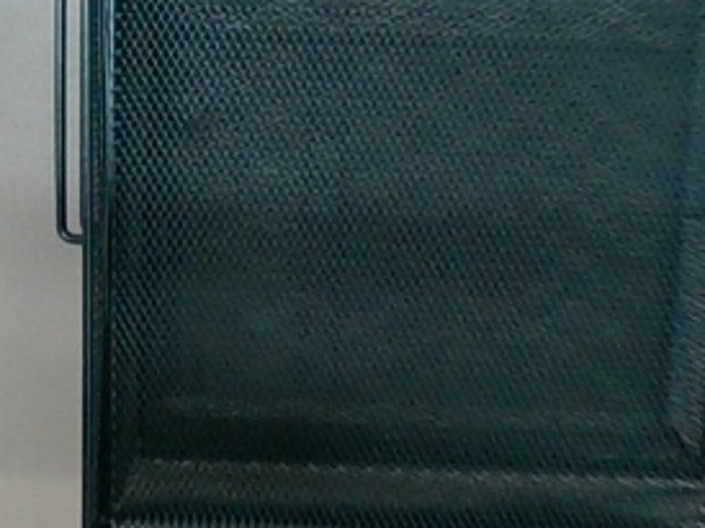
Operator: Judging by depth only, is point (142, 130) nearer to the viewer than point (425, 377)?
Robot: yes
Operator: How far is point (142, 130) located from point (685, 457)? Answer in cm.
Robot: around 27.9 cm
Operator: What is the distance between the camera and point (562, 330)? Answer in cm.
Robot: around 47.8 cm
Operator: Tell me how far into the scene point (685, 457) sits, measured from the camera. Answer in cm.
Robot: around 45.3 cm
